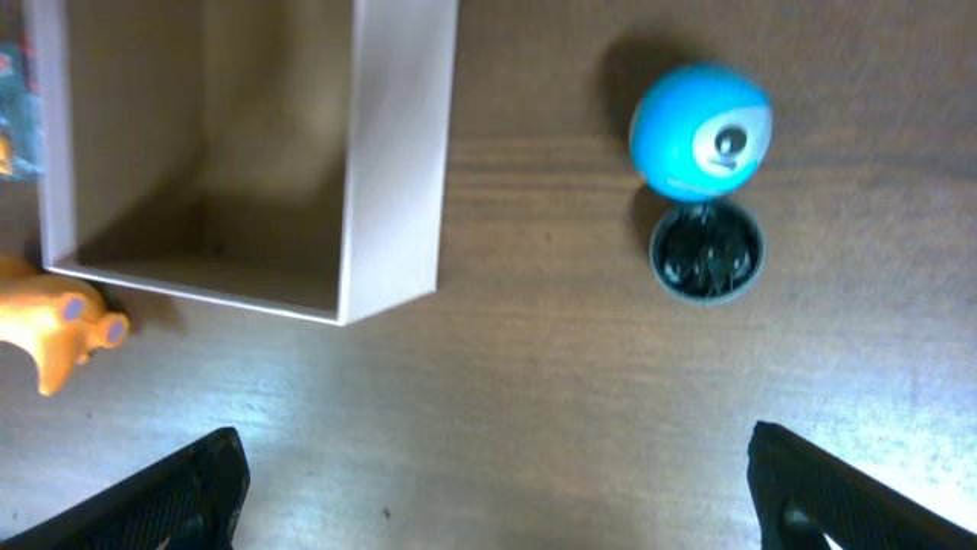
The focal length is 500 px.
If I want the fingers aimed exactly at the box located at (246, 113), how do I shift them without going forward? Roughly is fine.
16cm to the left; 3cm up
If I want the fingers aimed exactly at the rounded blue toy, how do I shift them without going forward? Roughly is fine.
9cm to the right; 5cm up
Is the rounded blue toy still farther away than 8.9cm along the line the tool tip is pointing?
Yep
Forward gap along the tool axis between gripper tips and the box located at (246, 113)? Roughly is fine.
28cm
